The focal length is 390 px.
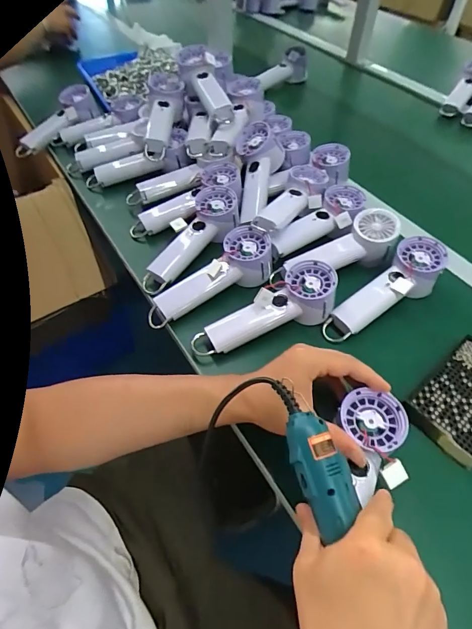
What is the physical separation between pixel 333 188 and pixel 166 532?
55.8 centimetres

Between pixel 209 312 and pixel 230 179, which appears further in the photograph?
pixel 230 179

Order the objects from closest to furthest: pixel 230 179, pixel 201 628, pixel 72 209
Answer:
pixel 201 628 → pixel 230 179 → pixel 72 209

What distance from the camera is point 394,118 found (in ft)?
3.37

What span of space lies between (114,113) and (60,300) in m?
0.39

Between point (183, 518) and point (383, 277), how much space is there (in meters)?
0.43

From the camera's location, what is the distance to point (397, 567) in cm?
24.0

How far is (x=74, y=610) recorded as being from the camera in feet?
1.11

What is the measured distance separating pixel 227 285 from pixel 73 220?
36.5 centimetres

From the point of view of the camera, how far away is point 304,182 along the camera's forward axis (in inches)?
24.03

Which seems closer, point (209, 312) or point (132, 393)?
point (132, 393)

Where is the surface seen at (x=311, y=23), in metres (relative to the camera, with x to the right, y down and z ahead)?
(0.272, -1.049, 1.401)

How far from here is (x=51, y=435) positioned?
0.42 m

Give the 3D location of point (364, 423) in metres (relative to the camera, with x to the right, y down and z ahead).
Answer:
(0.126, 0.108, 0.383)

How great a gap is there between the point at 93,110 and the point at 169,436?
692 mm

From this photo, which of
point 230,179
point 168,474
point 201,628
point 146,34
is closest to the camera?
point 201,628

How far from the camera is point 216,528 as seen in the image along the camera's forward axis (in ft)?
1.73

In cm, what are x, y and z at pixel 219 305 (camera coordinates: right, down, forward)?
(-2.2, -1.2, 51.5)

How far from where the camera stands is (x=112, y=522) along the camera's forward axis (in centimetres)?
48.9

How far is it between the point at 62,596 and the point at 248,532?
0.822 feet

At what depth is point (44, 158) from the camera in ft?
3.28

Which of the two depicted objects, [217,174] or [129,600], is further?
[217,174]

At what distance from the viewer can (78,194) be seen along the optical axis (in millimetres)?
697
